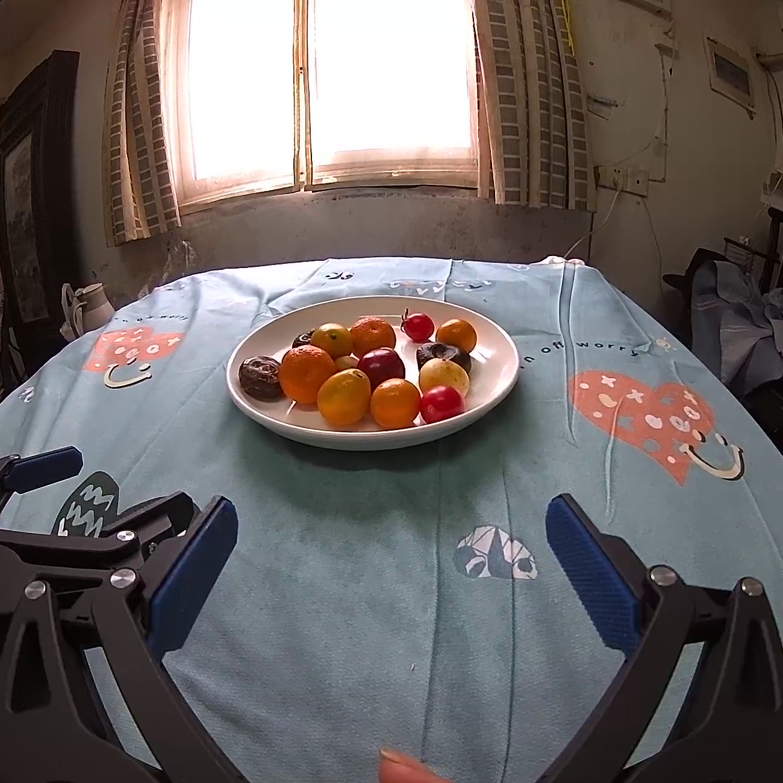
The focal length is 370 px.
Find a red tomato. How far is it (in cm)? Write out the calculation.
Pixel: (440, 403)
Edges: (420, 409), (461, 396)
Apparent span = sqrt((461 - 420)^2 + (409 - 396)^2) = 43 px
Real span ≈ 2.9 cm
Distance = focal length * real span / apparent span = 370 * 2.9 / 43 = 25.0 cm
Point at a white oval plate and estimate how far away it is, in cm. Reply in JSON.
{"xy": [497, 346], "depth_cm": 33.9}
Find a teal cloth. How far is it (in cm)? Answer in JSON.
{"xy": [363, 618], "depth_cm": 15.5}
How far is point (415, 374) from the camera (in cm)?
33.4
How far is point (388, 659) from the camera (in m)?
0.136
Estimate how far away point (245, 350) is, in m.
0.340
